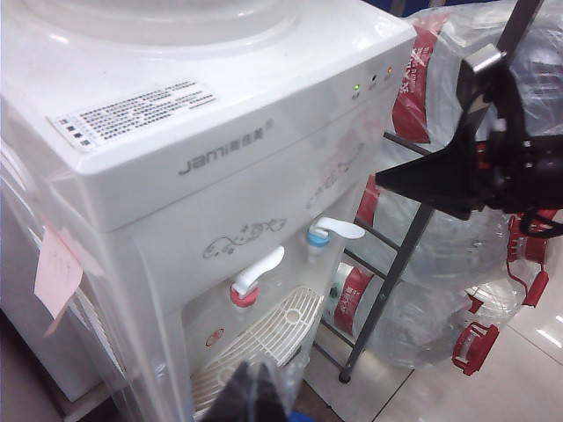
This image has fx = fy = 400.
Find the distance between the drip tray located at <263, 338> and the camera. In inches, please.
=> About 21.1 inches.
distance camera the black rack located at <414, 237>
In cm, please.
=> About 65.3 centimeters.
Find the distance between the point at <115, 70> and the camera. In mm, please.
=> About 231 millimeters.
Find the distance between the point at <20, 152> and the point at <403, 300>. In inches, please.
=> About 32.0 inches.
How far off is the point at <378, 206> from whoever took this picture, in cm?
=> About 77.5 centimeters.
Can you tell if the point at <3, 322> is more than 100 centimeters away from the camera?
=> No.
